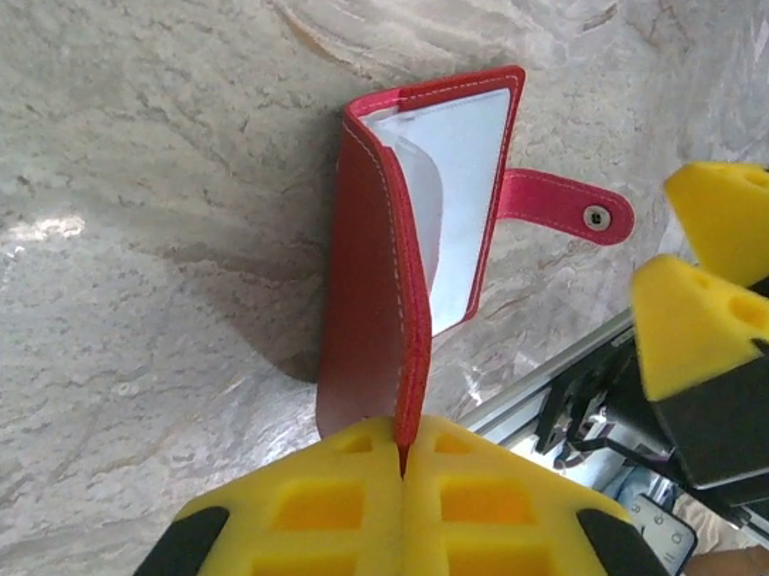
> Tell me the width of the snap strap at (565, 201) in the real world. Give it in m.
0.020
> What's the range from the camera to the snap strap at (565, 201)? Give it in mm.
201
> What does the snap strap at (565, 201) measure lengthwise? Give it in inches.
1.9
